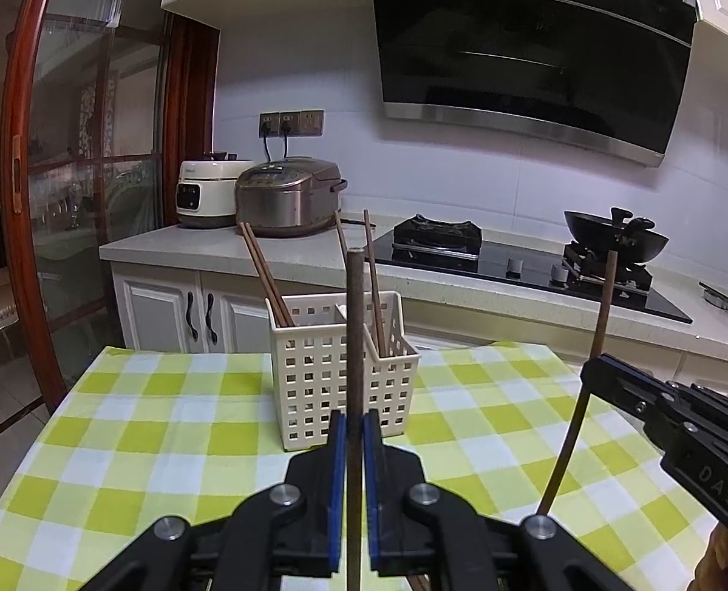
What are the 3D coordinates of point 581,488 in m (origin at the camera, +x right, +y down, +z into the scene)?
(0.243, 0.205, 0.322)

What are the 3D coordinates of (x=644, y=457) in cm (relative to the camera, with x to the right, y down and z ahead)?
(37.4, 20.2, 35.6)

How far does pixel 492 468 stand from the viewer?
1.177ft

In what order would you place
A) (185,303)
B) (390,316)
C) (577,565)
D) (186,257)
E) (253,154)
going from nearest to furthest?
(577,565) < (390,316) < (186,257) < (185,303) < (253,154)

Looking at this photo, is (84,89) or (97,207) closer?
(84,89)

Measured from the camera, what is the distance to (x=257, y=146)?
4.324ft

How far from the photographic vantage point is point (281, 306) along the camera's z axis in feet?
1.255

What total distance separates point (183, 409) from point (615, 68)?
48.91 inches

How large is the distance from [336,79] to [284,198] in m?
0.564

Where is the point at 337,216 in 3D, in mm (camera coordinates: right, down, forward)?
(-79, -238, 1107)

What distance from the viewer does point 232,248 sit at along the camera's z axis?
2.841ft

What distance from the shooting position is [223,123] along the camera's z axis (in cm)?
132.5

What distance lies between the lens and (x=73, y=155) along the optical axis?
2.861ft

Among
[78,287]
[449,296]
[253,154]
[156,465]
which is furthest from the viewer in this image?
[253,154]

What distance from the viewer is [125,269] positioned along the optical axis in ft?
3.053

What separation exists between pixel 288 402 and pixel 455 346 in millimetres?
454

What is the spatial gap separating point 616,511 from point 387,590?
0.857ft

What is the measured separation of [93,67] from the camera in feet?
2.718

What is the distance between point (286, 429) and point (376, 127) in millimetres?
1094

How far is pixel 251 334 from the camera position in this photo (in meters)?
0.862

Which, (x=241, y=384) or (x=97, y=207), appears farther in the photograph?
(x=97, y=207)

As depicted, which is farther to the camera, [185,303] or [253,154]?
[253,154]

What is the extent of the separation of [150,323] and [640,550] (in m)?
1.175
